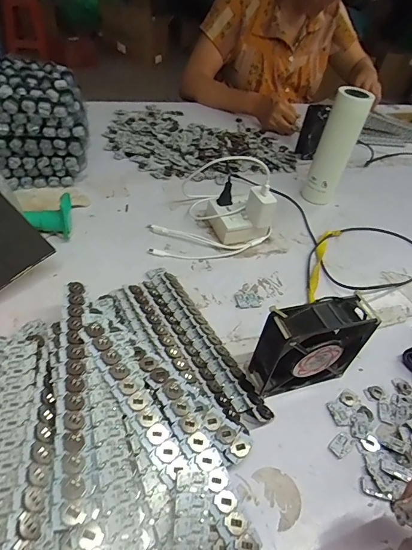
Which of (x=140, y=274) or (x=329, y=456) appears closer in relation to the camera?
(x=329, y=456)

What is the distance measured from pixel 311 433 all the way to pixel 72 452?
0.251 metres

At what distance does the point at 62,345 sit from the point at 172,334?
132 millimetres

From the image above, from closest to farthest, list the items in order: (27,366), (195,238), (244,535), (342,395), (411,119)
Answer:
(244,535) < (27,366) < (342,395) < (195,238) < (411,119)

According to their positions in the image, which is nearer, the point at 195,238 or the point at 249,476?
the point at 249,476

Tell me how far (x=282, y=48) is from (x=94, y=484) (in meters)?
1.264

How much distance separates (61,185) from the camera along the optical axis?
670 millimetres

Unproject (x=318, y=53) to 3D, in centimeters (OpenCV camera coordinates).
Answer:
(36.8, -72.2, 117.7)

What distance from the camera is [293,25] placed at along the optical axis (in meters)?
1.115

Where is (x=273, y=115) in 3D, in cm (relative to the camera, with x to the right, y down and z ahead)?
(18.0, -42.4, 96.3)

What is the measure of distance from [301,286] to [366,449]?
0.249 meters

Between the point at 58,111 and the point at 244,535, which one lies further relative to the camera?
the point at 58,111

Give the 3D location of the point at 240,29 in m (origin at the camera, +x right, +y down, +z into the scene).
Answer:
(0.102, -0.731, 1.075)

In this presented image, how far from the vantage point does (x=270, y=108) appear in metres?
0.959

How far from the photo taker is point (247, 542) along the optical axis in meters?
0.307

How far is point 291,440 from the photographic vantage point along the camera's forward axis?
15.59 inches

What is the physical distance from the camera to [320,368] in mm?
424

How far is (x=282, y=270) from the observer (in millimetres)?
596

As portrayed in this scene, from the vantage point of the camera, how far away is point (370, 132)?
1.043 metres

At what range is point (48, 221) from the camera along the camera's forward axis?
0.556m

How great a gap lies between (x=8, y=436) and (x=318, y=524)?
298 mm

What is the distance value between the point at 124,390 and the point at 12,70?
0.616 m

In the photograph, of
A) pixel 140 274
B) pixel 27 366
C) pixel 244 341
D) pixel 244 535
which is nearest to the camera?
pixel 244 535
